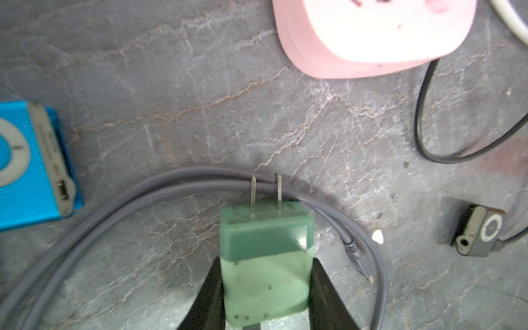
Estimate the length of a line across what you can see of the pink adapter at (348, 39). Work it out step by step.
Real size ≈ 8.6 cm
Endpoints: (279, 39), (464, 39)
Size in pixels = 464 - 279 = 185 px
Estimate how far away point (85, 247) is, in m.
0.078
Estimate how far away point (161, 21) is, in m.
0.076
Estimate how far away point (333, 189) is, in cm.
11.3
